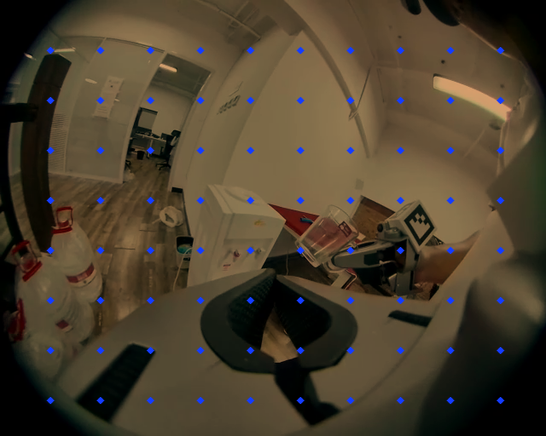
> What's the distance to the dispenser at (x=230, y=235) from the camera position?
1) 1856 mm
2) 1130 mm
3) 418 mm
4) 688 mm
3
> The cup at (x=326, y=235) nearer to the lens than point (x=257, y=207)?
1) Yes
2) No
1
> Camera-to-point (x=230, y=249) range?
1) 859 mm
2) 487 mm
2
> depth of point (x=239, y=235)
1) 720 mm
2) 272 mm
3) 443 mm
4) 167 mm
3
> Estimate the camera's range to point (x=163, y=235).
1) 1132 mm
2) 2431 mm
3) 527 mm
1
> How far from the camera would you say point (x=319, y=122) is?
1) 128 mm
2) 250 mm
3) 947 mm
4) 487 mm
3
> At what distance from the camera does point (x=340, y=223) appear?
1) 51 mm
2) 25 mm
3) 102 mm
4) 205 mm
4
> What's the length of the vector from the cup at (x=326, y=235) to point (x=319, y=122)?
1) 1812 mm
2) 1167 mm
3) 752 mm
2
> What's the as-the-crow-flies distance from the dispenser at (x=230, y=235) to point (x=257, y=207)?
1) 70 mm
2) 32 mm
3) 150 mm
3
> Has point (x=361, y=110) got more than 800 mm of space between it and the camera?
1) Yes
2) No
1
